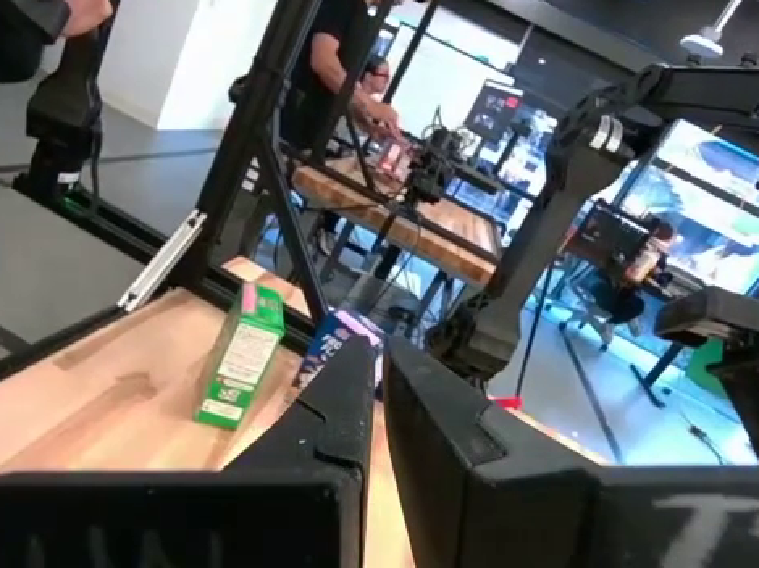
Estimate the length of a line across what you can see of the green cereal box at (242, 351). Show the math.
Real span ≈ 13.9 cm
Edge pixels: (209, 424), (272, 289)
Apparent span = √((272 - 209)² + (424 - 289)²) = 149 px
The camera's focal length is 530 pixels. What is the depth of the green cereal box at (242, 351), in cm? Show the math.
Distance = focal length · real span / apparent span = 530 · 13.9 / 149 = 49.4 cm
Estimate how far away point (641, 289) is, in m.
3.818
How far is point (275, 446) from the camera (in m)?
0.063
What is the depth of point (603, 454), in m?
2.786
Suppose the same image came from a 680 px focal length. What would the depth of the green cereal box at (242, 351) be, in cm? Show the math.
Distance = focal length · real span / apparent span = 680 · 13.9 / 149 = 63.4 cm
